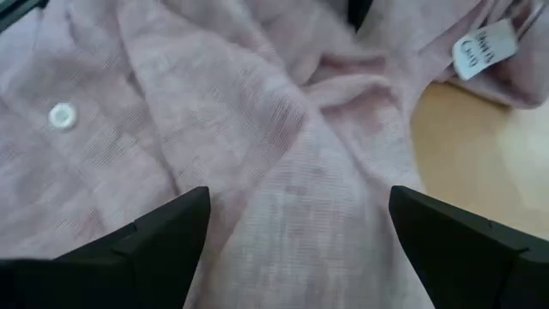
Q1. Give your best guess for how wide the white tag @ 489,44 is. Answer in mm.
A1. 34 mm

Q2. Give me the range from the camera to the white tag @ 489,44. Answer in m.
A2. 0.244 m

